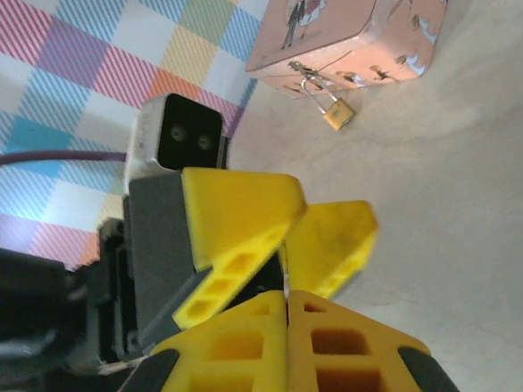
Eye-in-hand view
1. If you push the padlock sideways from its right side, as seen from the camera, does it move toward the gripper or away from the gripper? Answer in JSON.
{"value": "toward the gripper"}
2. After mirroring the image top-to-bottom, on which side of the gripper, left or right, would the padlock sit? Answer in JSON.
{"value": "right"}
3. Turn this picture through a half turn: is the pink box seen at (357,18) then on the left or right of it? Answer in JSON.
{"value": "left"}
